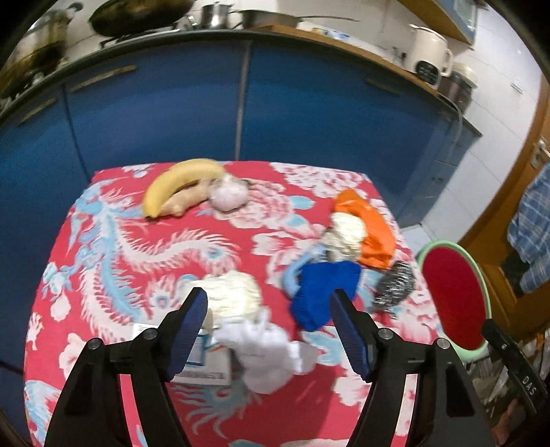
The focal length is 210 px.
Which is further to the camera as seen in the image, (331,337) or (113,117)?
(113,117)

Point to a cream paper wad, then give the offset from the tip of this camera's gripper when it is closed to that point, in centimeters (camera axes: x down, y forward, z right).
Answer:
(233, 292), offset (0.9, 2.6, -2.7)

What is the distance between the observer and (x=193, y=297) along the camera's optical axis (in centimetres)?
9.9

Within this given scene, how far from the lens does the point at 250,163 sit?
1.220ft

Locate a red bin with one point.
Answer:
(453, 289)

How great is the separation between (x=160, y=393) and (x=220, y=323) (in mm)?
99

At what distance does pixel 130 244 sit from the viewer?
0.743ft

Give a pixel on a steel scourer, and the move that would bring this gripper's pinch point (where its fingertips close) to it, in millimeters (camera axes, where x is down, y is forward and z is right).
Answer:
(394,283), offset (18, 71, 136)

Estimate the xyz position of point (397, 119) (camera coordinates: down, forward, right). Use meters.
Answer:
(-0.360, 0.501, 0.395)

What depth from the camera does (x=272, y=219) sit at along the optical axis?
0.930 ft

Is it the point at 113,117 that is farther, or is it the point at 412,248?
the point at 412,248

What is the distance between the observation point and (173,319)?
8.1 cm

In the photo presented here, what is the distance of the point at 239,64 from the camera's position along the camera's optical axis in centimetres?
30.8

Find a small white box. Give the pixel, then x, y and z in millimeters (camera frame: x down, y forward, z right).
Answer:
[203,358], at (100, 146, -55)

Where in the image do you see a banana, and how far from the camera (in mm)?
[175, 185], 277 mm

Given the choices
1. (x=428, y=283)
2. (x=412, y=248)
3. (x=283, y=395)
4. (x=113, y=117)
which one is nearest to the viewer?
(x=283, y=395)

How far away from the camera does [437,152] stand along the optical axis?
675 millimetres

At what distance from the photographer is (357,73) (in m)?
0.368

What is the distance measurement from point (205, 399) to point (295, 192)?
30.2 cm

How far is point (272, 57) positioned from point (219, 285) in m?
0.420

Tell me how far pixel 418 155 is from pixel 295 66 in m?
0.633

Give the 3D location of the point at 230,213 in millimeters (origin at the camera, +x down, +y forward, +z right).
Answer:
(-29, 282, -53)

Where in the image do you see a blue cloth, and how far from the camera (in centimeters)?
[323, 292], 19.5 centimeters
